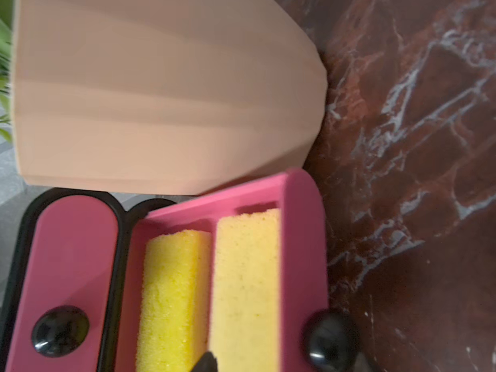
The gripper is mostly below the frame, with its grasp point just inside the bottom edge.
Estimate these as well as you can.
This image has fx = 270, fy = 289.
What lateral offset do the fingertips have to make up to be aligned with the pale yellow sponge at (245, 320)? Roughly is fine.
2 cm to the left, more or less.
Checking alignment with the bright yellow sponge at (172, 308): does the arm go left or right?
Should be left.
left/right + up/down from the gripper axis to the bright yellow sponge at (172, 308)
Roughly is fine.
The in-plane displacement from the gripper axis to the bright yellow sponge at (172, 308) amounts to 8 cm to the left and 6 cm down.
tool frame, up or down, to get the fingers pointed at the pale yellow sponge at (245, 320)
In the gripper's frame, pointing straight at the pale yellow sponge at (245, 320) requires the gripper to move down.
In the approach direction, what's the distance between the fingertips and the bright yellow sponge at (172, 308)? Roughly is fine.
The bright yellow sponge at (172, 308) is 8 cm ahead.
